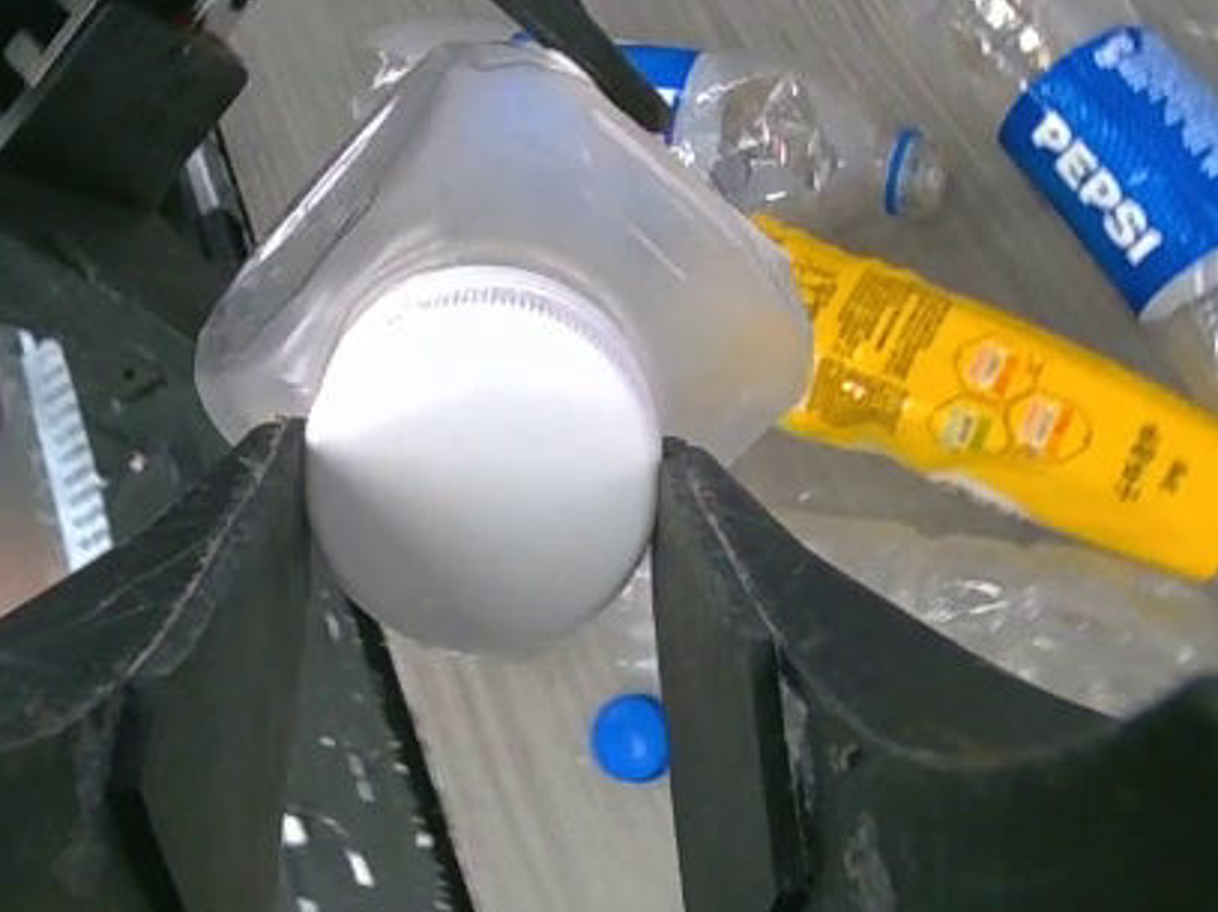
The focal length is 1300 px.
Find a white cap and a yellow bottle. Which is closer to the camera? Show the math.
White cap: pixel (480, 414), depth ≈ 13.3 cm
Yellow bottle: pixel (956, 393), depth ≈ 38.2 cm
Depths: 13.3 < 38.2
Closer to the camera: white cap
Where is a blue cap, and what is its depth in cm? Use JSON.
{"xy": [629, 728], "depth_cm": 44.9}
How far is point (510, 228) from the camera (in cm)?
17.4
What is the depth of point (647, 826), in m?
0.451
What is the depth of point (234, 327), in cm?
19.3
